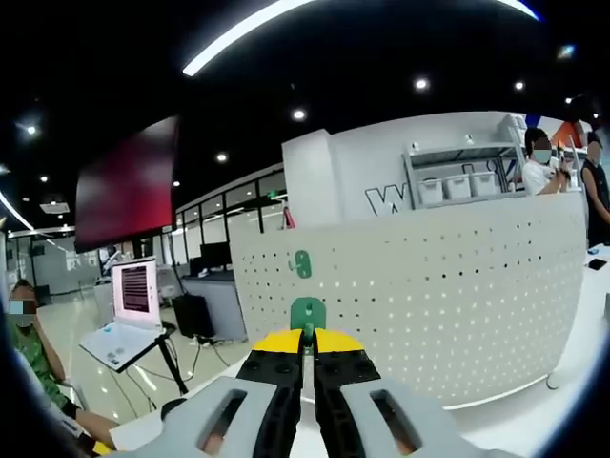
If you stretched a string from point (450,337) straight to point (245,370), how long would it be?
1.0 feet

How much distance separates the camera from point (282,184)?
12.1 feet

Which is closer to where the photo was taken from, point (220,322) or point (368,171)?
point (220,322)

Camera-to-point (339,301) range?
1.0 feet

